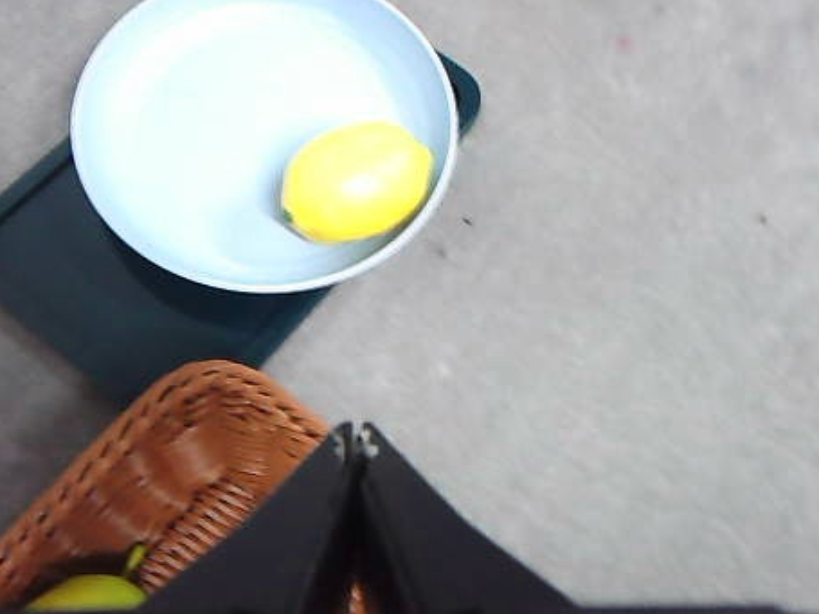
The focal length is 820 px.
Please report the distance between the lens and the lemon near <355, 180>.
A) 60.1 centimeters B) 39.3 centimeters
=> B) 39.3 centimeters
How wide should I open the fingers to get around the lemon near <355, 180>?
A) 12.0 centimeters B) 30.6 centimeters C) 7.5 centimeters D) 19.2 centimeters
=> C) 7.5 centimeters
Work out how far the basket near <207, 442> is from the camera's viewpoint.
A) 36.5 centimeters B) 24.7 centimeters
=> A) 36.5 centimeters
